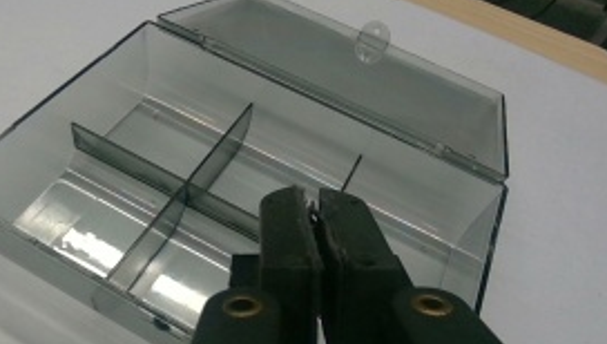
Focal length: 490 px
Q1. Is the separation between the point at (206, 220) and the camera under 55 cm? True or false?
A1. true

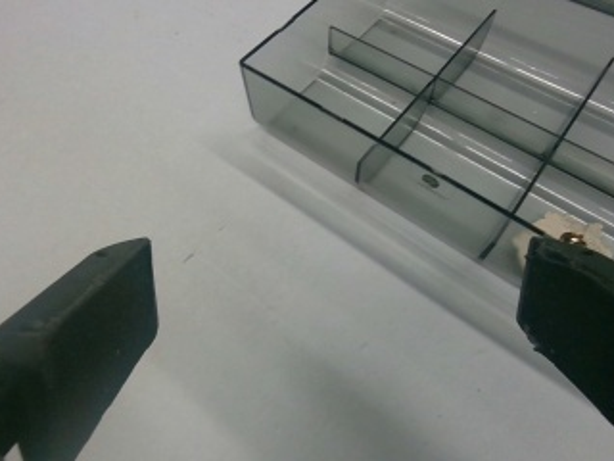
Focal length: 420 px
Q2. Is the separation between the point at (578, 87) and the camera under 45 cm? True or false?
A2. true

